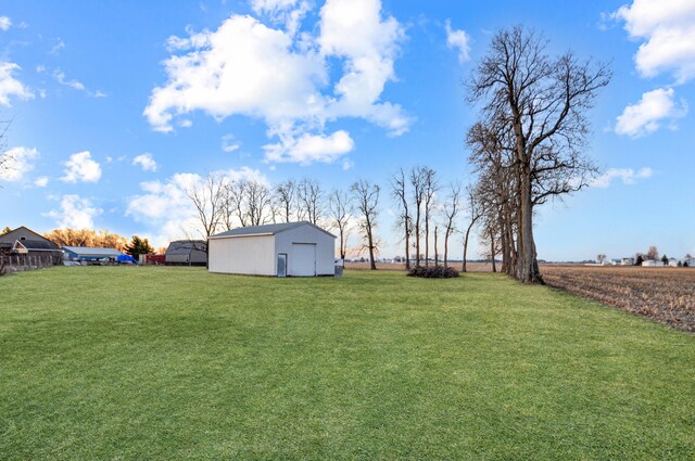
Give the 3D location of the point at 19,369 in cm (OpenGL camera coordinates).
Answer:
(-460, -195, -559)

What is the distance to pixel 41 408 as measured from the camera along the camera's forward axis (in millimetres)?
4367

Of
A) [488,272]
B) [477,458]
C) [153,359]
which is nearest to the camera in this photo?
[477,458]

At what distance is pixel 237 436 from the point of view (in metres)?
3.75

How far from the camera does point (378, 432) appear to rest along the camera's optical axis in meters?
3.83

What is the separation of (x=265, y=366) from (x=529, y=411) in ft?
11.4

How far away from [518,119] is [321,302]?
632 inches

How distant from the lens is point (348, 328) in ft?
27.3

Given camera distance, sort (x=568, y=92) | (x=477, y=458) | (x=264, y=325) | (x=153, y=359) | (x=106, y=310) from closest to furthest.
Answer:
(x=477, y=458), (x=153, y=359), (x=264, y=325), (x=106, y=310), (x=568, y=92)

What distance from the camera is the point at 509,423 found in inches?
158

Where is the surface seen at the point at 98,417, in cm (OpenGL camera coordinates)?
(-260, -195, -416)

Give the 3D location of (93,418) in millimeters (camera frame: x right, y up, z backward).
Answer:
(-2632, -1950, -4141)

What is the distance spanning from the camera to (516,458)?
3404 millimetres

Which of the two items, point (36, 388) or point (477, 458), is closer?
point (477, 458)

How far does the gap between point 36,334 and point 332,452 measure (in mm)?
6924

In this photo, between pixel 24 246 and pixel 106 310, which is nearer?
pixel 106 310

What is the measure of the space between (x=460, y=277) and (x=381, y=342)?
2409cm

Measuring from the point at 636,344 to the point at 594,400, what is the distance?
3.59 meters

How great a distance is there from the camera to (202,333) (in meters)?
7.74

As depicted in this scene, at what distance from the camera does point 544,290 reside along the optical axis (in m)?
17.6

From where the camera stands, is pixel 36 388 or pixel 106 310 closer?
pixel 36 388

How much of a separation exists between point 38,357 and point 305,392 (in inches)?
174

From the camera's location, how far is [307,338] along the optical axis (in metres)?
7.38
